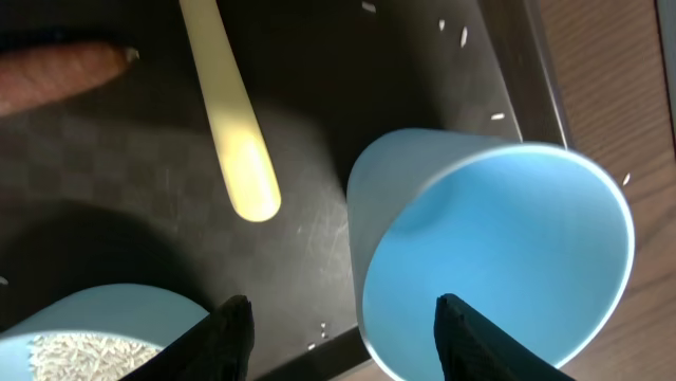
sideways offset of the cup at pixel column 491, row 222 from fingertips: 6.0cm to the right
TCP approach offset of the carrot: 5.5cm
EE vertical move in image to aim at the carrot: up
